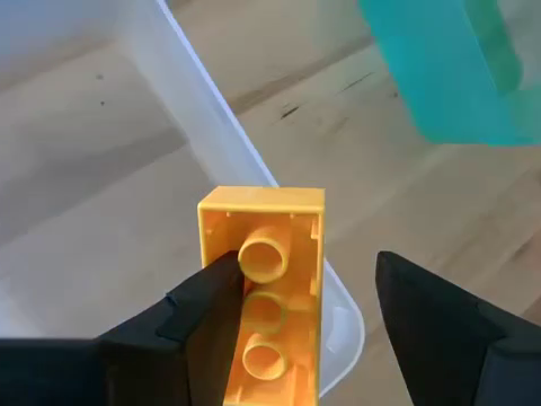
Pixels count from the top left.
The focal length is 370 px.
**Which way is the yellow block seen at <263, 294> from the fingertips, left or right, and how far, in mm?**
15 to the left

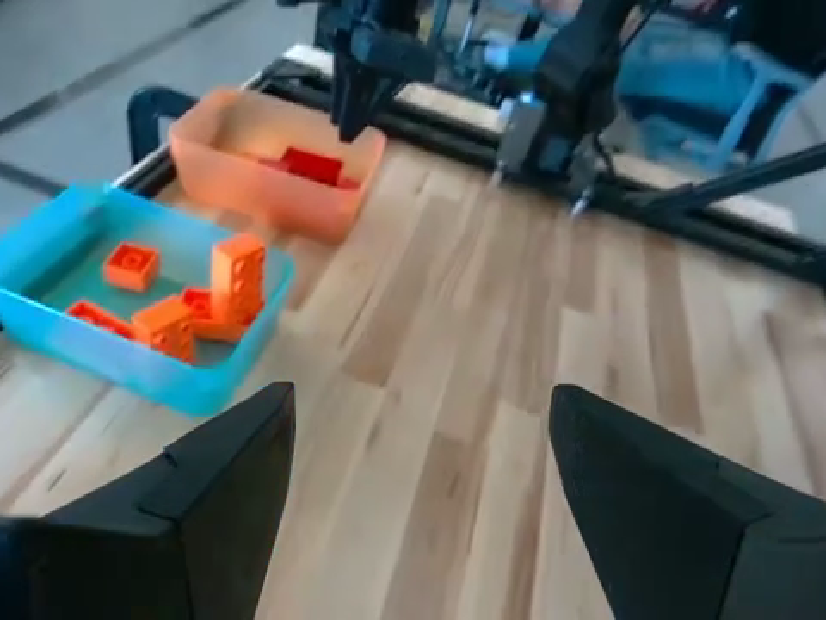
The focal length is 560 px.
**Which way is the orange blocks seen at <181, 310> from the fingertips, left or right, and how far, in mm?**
141 to the left

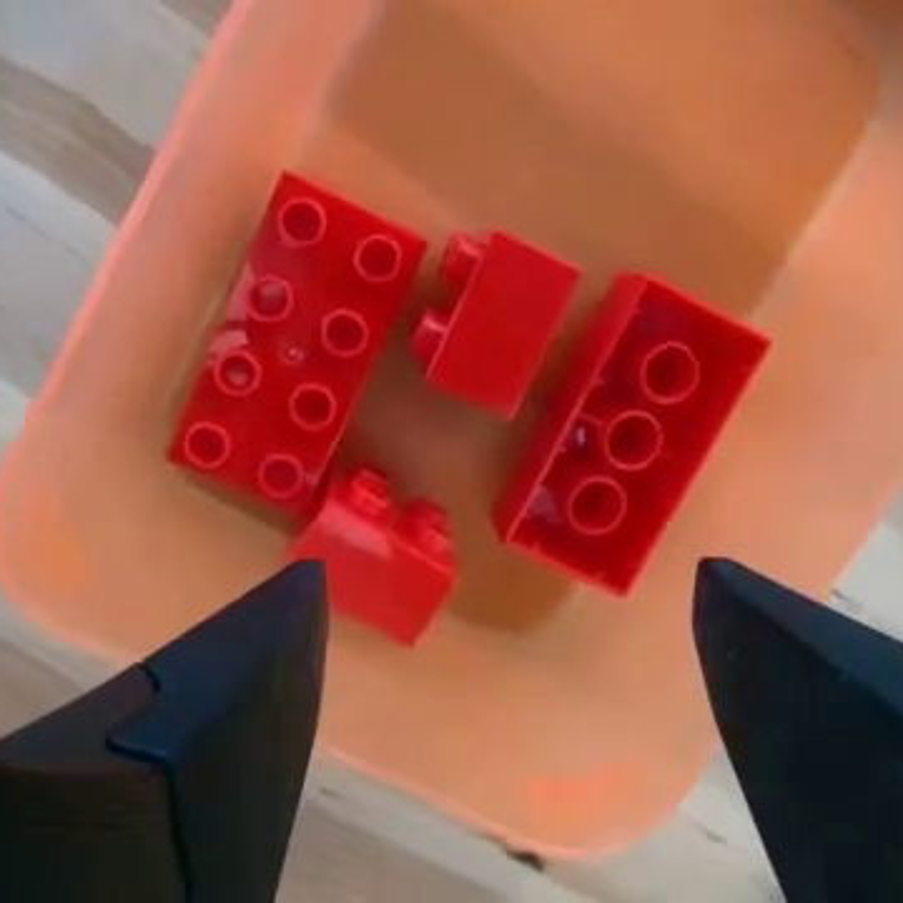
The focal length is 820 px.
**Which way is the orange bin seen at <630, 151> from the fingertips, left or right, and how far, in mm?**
31 to the right

